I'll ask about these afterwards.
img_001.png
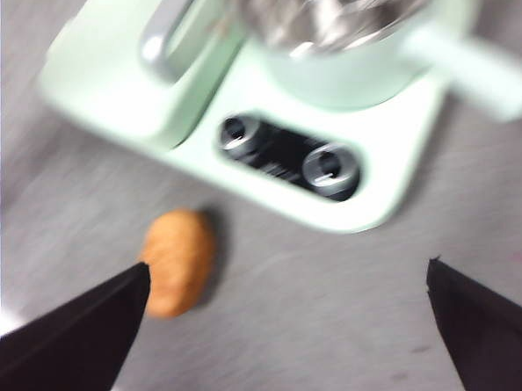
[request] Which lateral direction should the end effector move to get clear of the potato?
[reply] right
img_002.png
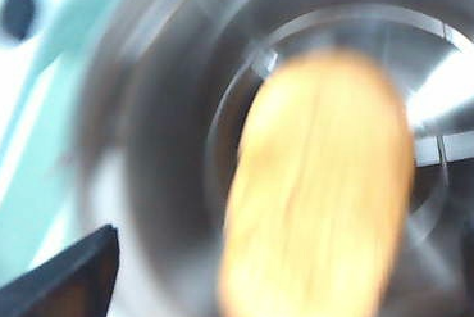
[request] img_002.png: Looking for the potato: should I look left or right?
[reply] right
